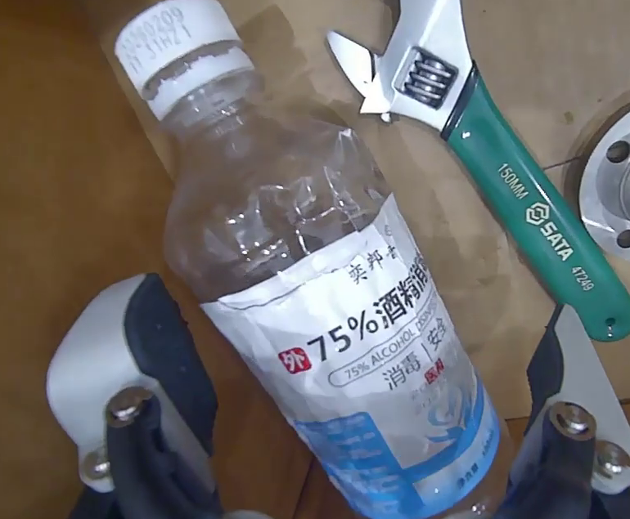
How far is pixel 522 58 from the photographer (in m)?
0.124

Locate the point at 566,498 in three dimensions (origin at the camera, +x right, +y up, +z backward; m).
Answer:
(0.044, -0.042, -0.061)

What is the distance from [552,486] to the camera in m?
0.063

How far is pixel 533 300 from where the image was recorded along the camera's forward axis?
15.8 cm

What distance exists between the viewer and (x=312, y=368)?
0.108m

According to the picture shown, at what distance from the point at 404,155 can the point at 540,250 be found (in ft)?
0.208

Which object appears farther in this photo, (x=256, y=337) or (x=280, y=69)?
(x=280, y=69)

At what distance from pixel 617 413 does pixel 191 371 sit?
0.106m

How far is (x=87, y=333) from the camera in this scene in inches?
3.67

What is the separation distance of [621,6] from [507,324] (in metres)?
0.121

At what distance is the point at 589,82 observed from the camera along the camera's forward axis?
0.397ft

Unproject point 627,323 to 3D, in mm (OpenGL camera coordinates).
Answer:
(127, -25, -142)

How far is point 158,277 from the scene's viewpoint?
0.376 ft

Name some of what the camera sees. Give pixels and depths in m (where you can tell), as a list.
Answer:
- clear plastic bottle (294, 239)
- green-handled wrench (497, 183): 0.136 m

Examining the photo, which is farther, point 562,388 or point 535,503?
point 562,388

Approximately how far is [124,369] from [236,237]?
40 millimetres

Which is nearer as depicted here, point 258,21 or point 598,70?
point 598,70

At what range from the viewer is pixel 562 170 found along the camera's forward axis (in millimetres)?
135
